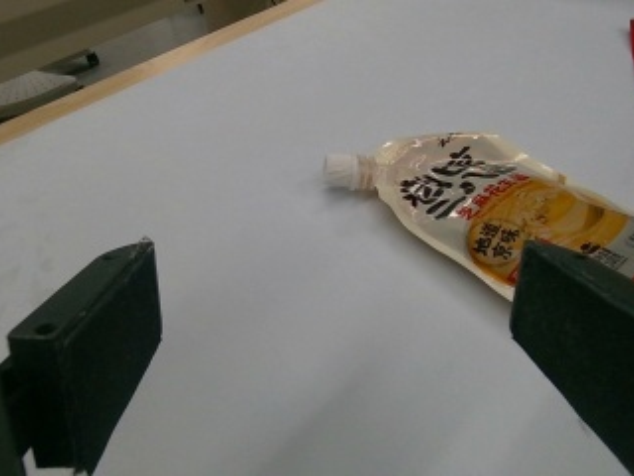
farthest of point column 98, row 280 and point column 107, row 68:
point column 107, row 68
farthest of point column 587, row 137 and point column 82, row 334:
point column 587, row 137
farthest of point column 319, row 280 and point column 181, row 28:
point column 181, row 28
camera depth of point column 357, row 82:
33 centimetres
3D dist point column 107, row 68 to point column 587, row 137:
205 centimetres
